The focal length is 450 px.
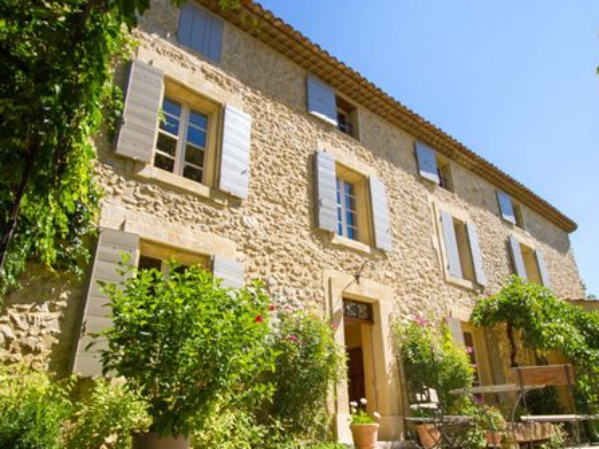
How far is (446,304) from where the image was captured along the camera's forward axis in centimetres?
812

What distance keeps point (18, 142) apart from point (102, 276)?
225cm

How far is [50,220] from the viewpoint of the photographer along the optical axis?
331cm

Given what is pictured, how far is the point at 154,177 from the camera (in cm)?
535

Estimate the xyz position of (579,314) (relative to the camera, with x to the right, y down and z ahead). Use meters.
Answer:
(5.77, 1.85, 8.75)

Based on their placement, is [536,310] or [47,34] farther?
[536,310]

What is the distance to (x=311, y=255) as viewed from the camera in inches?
256

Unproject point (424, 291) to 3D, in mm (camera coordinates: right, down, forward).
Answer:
(2246, 1204, 7855)

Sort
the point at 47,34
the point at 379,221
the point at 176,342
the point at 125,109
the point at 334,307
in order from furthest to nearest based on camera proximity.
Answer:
the point at 379,221
the point at 334,307
the point at 125,109
the point at 176,342
the point at 47,34

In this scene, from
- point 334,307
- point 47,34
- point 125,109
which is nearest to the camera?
point 47,34

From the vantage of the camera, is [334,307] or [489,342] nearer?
[334,307]

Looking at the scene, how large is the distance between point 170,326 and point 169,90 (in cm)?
391

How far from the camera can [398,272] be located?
25.0 feet

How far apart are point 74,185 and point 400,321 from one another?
547cm

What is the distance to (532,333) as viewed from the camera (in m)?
7.90

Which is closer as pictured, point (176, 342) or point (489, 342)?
point (176, 342)

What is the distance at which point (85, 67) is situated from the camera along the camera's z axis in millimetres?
2502

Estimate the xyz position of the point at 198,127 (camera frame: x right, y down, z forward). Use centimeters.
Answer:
(-136, -132, 637)

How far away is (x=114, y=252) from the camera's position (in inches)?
183

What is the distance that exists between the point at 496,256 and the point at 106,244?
8418mm

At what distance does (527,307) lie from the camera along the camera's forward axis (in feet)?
26.3

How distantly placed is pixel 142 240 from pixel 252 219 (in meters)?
1.52

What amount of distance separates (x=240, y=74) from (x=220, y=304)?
4.44 m
